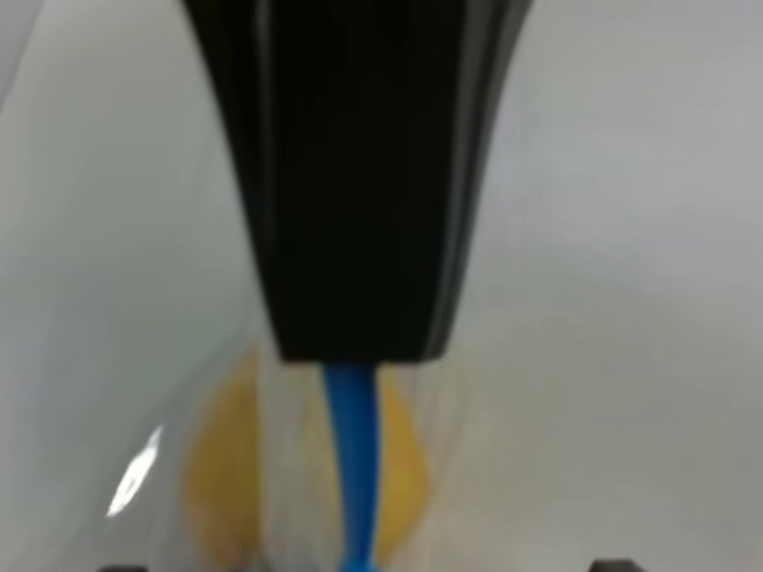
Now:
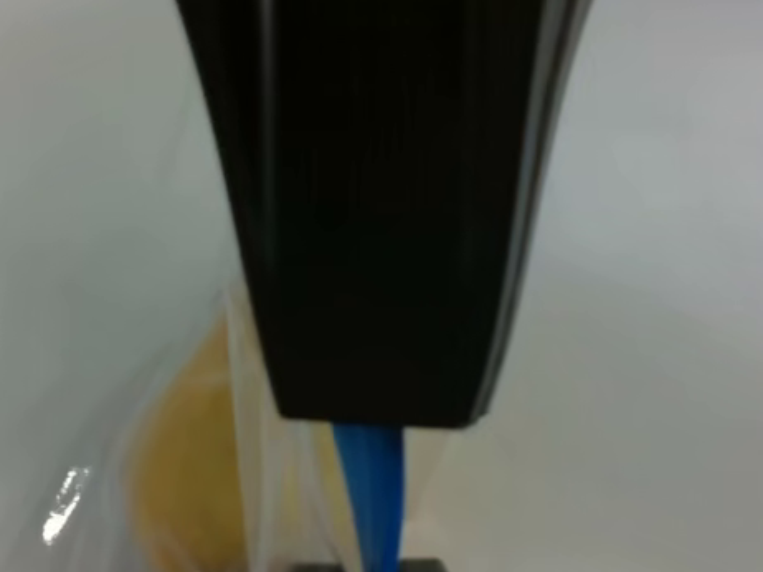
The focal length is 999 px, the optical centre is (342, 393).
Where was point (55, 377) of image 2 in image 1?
[105, 388]
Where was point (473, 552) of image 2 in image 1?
[490, 536]
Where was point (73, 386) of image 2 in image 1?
[122, 395]
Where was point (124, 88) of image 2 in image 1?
[163, 120]
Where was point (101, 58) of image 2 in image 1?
[141, 93]
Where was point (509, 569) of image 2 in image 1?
[523, 550]
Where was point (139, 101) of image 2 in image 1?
[177, 132]
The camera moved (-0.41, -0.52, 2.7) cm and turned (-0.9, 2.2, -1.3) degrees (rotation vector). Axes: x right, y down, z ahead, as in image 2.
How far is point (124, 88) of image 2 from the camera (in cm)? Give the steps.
In image 1: (163, 120)
Lens distortion: small
Without the rotation = (163, 120) rotated by (0.9, -2.2, 1.3) degrees = (129, 96)
Parallax in y = 96 - 88 = 8 px, too small to triangulate
Depth ≈ 40.0 cm
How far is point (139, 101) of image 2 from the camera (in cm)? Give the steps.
In image 1: (177, 132)
Lens distortion: small
Without the rotation = (177, 132) rotated by (0.9, -2.2, 1.3) degrees = (143, 109)
Parallax in y = 109 - 101 = 8 px, too small to triangulate
Depth ≈ 39.5 cm
